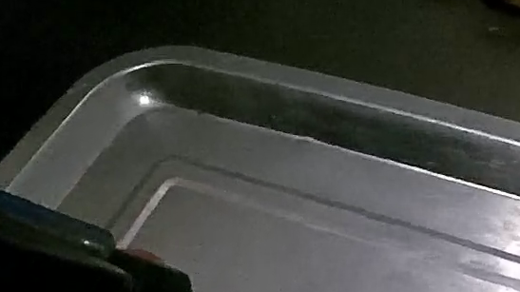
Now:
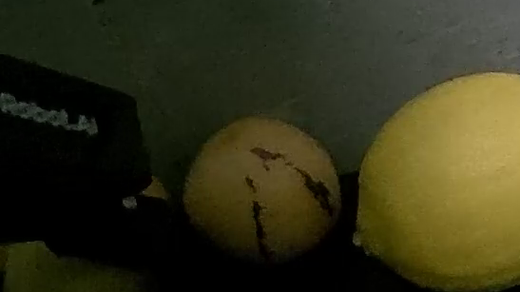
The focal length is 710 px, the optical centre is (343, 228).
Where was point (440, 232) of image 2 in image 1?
out of view
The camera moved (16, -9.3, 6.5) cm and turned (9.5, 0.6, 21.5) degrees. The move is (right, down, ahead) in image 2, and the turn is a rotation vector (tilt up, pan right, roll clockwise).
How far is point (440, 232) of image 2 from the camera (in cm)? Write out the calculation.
In image 1: out of view, so can't triangulate
Depth by eye ≈ 16.7 cm
